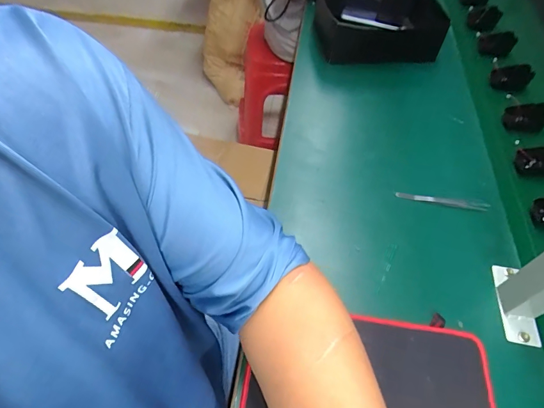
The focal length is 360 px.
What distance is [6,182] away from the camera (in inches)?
6.92

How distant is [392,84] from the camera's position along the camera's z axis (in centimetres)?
68.7

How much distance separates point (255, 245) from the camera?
0.299m

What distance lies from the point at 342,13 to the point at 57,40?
614 mm

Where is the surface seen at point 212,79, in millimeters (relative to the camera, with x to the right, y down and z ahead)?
(-260, -540, 1565)

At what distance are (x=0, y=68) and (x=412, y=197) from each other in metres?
0.500

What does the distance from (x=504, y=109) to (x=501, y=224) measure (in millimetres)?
258

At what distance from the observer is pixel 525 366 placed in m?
0.410

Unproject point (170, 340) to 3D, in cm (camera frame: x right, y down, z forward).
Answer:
(-8.2, 11.0, 29.2)

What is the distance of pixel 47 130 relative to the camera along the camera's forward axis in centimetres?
19.0

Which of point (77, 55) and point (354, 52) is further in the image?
point (354, 52)

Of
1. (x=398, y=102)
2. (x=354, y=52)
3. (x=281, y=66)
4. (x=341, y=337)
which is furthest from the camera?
(x=281, y=66)

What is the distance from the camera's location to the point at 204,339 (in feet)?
1.291

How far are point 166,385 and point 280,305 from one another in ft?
0.365

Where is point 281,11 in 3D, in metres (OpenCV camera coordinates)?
(0.024, -0.469, 0.877)

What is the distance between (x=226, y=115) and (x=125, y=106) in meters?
1.437

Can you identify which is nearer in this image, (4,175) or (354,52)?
(4,175)

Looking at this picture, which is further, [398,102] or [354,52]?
[354,52]

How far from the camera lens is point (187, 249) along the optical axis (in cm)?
26.6

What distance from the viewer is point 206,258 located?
274 mm

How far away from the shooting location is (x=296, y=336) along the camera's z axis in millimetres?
272

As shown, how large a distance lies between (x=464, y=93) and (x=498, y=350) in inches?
16.66

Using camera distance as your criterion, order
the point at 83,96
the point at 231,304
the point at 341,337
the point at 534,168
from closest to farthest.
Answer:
the point at 83,96 → the point at 341,337 → the point at 231,304 → the point at 534,168
